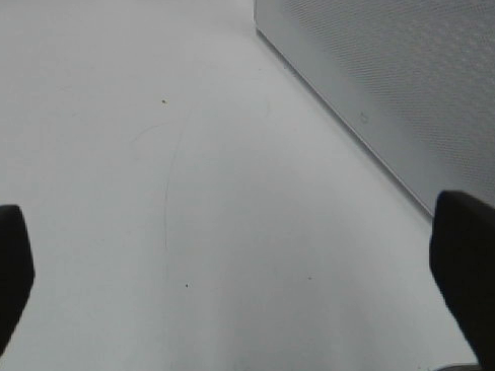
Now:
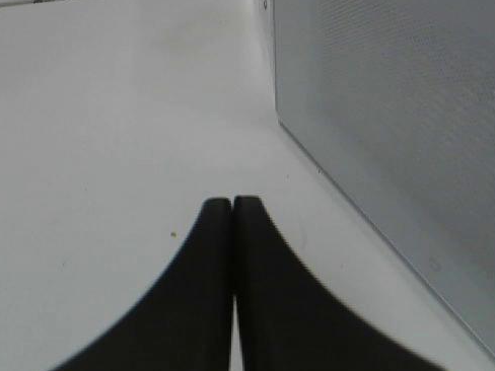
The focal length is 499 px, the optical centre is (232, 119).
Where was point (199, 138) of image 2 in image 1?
[188, 39]
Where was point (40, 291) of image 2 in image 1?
[52, 134]
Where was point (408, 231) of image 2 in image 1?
[347, 100]
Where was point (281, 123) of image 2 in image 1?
[257, 30]
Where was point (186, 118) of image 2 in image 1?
[178, 24]
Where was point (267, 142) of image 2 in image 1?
[244, 46]
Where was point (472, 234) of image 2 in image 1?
[389, 83]
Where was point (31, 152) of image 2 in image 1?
[45, 40]
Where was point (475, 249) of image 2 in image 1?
[391, 96]
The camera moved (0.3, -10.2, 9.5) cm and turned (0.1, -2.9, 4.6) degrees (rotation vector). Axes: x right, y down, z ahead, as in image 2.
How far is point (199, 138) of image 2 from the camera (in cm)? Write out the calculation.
Same point in image 1: (188, 39)
Lens distortion: small
Corrected for the turn = (188, 39) rotated by (-0.1, 2.9, -4.6) degrees = (207, 43)
Disparity in y = 43 − 138 = -95 px
Pixels from centre = 43 − 119 = -76 px
Depth = (focal length × move down − pixels from centre × move ahead) ÷ disparity = (499 × (-10.2) − (-76) × 9.5) ÷ (-95) = (-5089.8 − (-722)) ÷ (-95) = -4367.8 ÷ (-95) = 46.0 cm
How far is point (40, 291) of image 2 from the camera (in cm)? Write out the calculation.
Same point in image 1: (52, 134)
Lens distortion: small
Corrected for the turn = (52, 134) rotated by (-0.1, 2.9, -4.6) degrees = (82, 148)
Disparity in y = 148 − 291 = -143 px
Pixels from centre = 148 − 119 = 29 px
Depth = (focal length × move down − pixels from centre × move ahead) ÷ disparity = (499 × (-10.2) − 29 × 9.5) ÷ (-143) = (-5089.8 − 275.5) ÷ (-143) = -5365.3 ÷ (-143) = 37.5 cm
